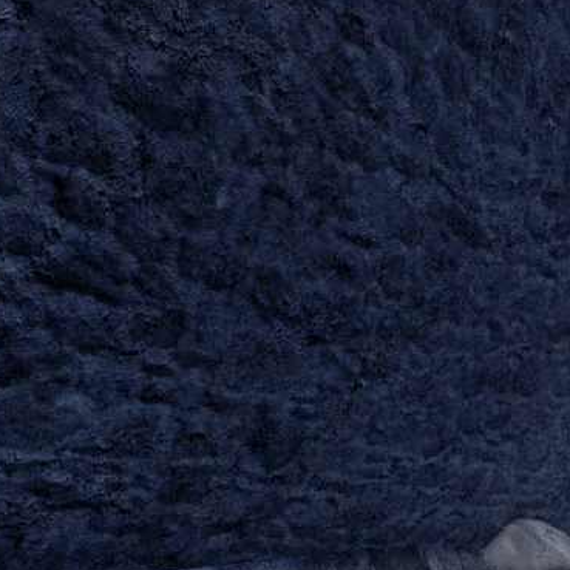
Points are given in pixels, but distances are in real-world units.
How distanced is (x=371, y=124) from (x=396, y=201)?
41 centimetres

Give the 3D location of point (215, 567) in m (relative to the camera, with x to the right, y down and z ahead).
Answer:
(-0.38, 1.51, 2.48)

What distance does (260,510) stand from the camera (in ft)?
8.44

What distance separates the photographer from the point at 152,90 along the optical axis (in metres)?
1.75

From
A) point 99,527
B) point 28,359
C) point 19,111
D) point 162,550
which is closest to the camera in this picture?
point 19,111

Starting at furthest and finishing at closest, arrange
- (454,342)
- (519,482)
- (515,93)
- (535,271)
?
(519,482), (535,271), (454,342), (515,93)

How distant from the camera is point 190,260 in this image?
1986 mm

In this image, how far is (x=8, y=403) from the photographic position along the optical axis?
5.48 feet

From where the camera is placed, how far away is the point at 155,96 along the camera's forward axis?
1.77 meters

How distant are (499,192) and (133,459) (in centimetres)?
249

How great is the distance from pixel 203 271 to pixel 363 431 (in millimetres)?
1490

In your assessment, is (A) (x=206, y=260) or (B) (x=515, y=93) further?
(B) (x=515, y=93)

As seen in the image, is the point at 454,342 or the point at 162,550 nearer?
the point at 162,550

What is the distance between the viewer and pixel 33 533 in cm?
184

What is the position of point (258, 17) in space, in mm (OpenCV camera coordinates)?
(-114, -982, 1938)

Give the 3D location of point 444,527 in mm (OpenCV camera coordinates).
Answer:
(1162, 1819, 3693)

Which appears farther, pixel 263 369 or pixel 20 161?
pixel 263 369

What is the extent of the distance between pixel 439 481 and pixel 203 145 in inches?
113

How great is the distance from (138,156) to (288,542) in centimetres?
228

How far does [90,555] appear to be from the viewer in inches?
79.7

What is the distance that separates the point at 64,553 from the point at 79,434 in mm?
581

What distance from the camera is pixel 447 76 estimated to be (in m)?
2.59

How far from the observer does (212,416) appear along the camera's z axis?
2.23 meters
